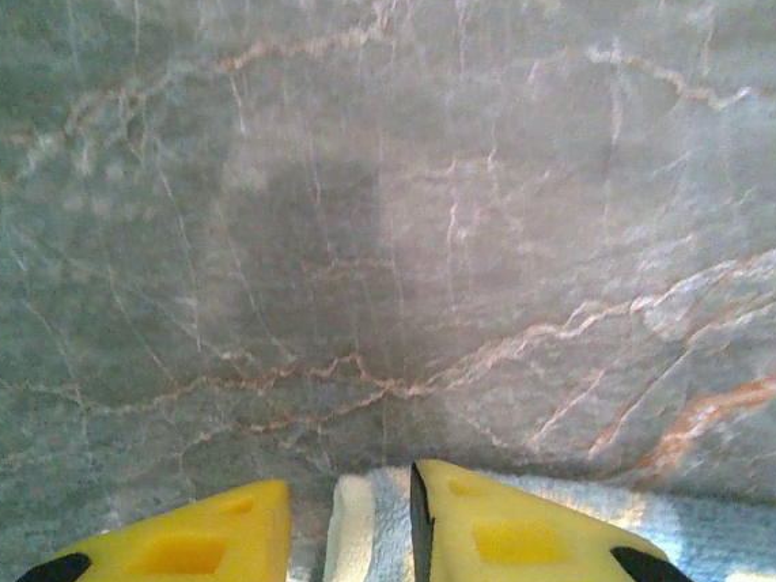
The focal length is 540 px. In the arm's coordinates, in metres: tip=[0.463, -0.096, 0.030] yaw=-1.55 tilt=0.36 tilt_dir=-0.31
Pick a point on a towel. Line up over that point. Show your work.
Towel: at (725, 543)
Going straight down, the gripper lands at: (340, 453)
Gap right in the picture: about 0.085 m
Gap up in the picture: about -0.024 m
Picture right, in the arm's axes = (cos(yaw), sin(yaw)) = (cos(-1.55), sin(-1.55)) = (0.021, -1.000)
Picture up, in the arm's axes = (-sin(yaw), cos(yaw)) = (1.000, 0.021)
Move = gap right * picture right + gap up * picture up = 0.085 * (0.021, -1.000) + (-0.024) * (1.000, 0.021) = (-0.022, -0.086) m
Target = tip + move = (0.463, -0.096) + (-0.022, -0.086) = (0.441, -0.182) m
Distance to move = sqrt((-0.022)^2 + (-0.086)^2) = 0.089 m
Lined up to begin with (within 0.02 m)? 0.089 >= 0.02, so no
